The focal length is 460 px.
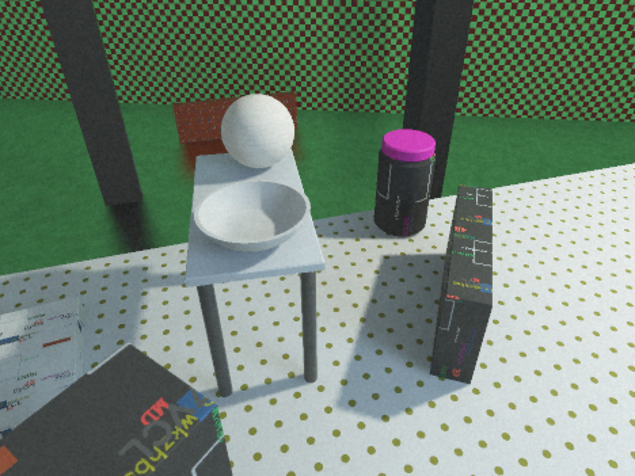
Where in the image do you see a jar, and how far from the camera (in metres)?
(403,182), 0.537 metres

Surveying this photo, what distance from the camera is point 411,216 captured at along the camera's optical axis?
566 millimetres

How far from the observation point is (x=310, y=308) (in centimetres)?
36.2

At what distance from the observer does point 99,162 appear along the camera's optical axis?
201.8 cm

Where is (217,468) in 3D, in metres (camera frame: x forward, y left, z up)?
(0.225, 0.047, -0.110)

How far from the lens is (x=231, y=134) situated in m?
0.392

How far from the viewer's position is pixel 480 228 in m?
0.436

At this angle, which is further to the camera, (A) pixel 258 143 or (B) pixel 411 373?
(B) pixel 411 373

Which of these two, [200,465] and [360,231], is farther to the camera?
[360,231]

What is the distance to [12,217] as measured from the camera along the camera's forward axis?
2.082 metres

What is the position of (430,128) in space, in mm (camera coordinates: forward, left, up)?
(1743, -439, 426)

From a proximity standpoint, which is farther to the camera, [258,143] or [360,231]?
[360,231]

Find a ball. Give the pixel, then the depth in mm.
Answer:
[257, 130], 384 mm

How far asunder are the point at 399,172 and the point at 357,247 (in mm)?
108

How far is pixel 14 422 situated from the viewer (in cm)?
37.0

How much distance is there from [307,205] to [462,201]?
21.2 centimetres

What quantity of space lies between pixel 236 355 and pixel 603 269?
430 mm

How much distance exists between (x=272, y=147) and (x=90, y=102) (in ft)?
5.855

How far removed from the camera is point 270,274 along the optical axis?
0.317 m
